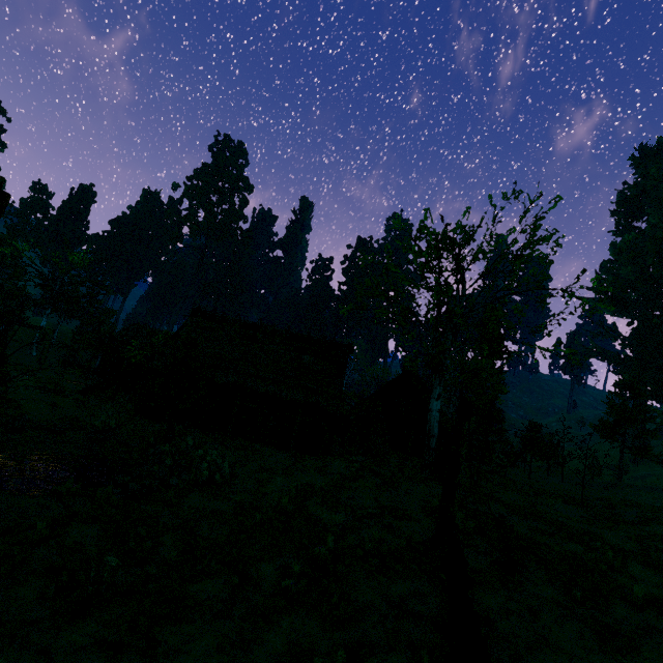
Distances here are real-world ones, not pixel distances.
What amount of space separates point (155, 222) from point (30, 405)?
7020 centimetres

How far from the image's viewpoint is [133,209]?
3000 inches

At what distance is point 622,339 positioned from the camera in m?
65.4

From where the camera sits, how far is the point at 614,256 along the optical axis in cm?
6900

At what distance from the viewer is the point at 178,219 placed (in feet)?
233

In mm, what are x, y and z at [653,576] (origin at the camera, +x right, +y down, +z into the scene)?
(9438, 7189, 9727)

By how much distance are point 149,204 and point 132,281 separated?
1890 cm

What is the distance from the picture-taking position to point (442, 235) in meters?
18.0

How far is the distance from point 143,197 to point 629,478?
10674cm

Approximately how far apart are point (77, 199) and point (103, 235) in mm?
12541

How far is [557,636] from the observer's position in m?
5.80

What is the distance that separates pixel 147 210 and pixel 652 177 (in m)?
103

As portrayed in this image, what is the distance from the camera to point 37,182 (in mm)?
61656

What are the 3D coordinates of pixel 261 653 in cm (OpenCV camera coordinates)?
(-109, 501, 516)

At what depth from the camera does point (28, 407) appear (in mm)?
17750

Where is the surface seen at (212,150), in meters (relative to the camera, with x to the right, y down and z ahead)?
(-26.43, -40.28, 73.88)

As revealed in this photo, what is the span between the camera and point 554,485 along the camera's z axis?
33781mm
